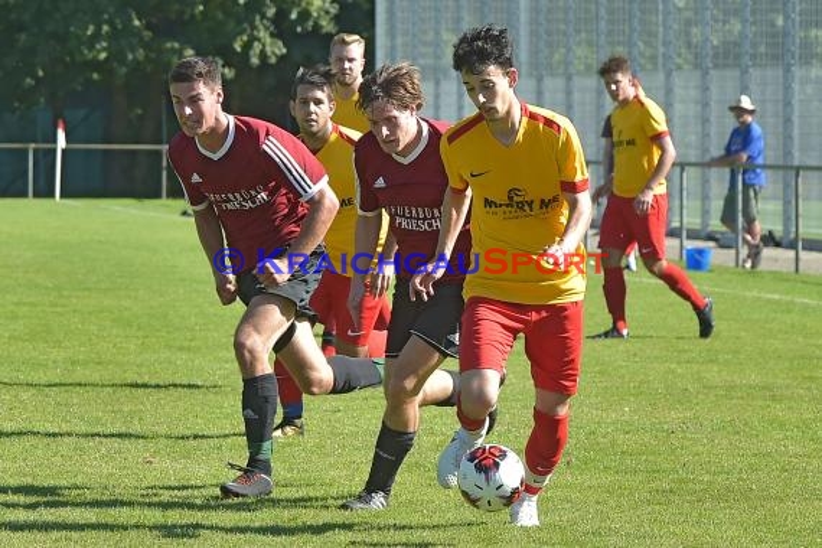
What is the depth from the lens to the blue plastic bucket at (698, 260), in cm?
4596.9
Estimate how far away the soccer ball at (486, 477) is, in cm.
1446.9
